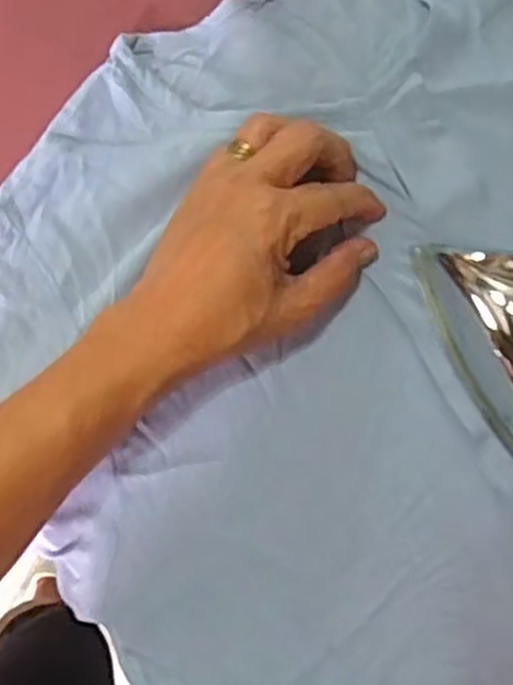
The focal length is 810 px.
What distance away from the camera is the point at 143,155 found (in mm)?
411

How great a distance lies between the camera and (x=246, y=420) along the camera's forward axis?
1.338 feet

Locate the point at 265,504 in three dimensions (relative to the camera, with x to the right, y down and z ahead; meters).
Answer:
(0.004, 0.078, 0.406)

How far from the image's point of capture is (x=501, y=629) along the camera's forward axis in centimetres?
40.4

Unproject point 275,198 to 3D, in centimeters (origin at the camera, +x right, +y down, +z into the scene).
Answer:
(0.9, -6.5, 36.2)

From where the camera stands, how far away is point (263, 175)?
1.210 ft

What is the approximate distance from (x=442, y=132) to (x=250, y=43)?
0.113 m

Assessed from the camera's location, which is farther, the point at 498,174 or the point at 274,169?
the point at 498,174

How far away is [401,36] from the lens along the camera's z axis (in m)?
0.422

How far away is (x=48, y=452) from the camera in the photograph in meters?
0.347

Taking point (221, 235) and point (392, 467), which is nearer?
point (221, 235)

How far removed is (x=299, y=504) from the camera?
0.409 m

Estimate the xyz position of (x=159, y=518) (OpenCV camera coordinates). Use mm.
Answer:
(-46, 83, 399)

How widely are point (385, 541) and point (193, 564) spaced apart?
9.3cm

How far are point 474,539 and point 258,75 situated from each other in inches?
10.19

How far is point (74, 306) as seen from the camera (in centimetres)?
40.4

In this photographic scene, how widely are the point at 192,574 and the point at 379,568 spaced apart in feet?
0.293

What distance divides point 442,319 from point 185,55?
194 millimetres

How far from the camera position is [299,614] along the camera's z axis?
40.1cm

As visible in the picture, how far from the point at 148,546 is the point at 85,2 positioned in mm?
287
